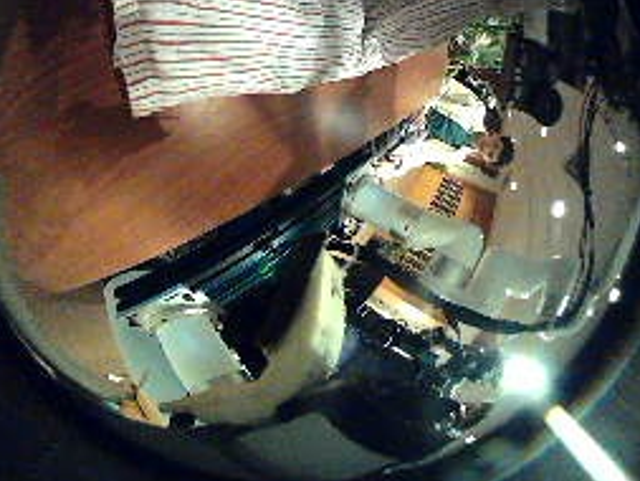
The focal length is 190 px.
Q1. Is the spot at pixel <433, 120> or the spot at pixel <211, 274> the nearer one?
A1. the spot at pixel <211, 274>

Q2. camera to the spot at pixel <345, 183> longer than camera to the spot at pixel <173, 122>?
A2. yes

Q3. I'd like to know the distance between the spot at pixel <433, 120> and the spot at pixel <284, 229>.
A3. approximately 1.126 metres

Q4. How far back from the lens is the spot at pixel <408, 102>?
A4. approximately 0.308 metres

